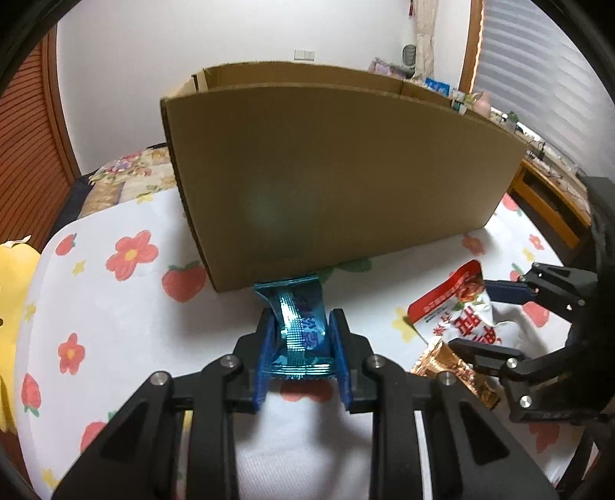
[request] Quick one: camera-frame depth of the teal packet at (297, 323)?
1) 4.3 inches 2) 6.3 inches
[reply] 1)
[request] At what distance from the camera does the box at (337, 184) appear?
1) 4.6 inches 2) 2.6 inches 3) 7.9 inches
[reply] 1)
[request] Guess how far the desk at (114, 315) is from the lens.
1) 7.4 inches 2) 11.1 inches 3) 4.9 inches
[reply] 3)
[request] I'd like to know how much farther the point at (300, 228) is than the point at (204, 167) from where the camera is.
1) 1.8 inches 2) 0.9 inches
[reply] 1)
